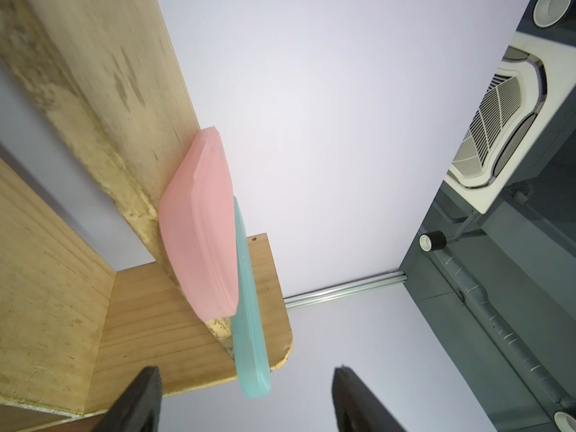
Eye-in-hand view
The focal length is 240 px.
Counting only the direction the gripper points, the pink case located at x=196, y=206 is ahead of the jaw tips by 0.041 m.
To face the pink case located at x=196, y=206 head-on, the hand should translate 0.027 m to the left and 0.049 m up.
The end teal case located at x=246, y=321 lies roughly 0.110 m from the fingertips.
